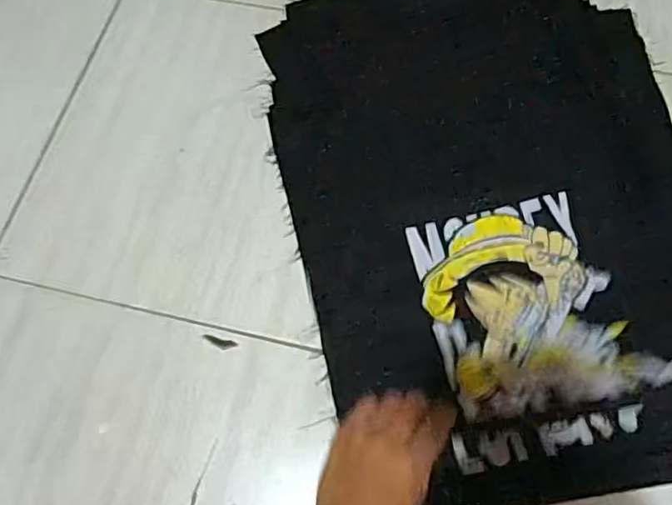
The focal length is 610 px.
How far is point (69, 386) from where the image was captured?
2.037ft

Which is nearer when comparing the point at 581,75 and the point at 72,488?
the point at 72,488

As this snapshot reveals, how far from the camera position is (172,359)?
62.1 centimetres

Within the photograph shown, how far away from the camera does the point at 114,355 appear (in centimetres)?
62.7

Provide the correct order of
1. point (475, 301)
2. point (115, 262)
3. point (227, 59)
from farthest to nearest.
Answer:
point (227, 59) → point (115, 262) → point (475, 301)

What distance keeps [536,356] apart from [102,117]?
546mm

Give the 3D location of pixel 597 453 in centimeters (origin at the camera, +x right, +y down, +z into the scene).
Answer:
(23.2, 17.5, 55.5)

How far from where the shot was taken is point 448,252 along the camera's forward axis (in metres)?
0.613

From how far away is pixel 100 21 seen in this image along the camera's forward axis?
2.511ft

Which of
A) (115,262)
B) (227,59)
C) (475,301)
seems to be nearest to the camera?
(475,301)

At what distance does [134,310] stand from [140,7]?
39.8 cm

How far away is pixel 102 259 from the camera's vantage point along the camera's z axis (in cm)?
65.4

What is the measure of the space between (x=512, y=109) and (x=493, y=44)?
0.300 feet

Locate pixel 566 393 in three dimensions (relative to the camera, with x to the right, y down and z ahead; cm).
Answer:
(18.1, 10.8, 48.5)

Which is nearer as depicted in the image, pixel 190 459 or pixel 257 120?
pixel 190 459

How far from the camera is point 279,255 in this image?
0.642m

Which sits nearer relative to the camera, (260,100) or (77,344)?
(77,344)

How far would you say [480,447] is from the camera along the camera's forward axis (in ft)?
1.837

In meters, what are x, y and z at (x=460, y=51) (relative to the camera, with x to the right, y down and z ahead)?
(0.150, -0.243, 0.704)

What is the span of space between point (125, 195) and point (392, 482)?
1.384 ft

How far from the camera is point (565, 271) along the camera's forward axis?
59.5 cm

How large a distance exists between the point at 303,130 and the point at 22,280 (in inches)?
13.27

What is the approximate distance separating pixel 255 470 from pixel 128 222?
0.943ft
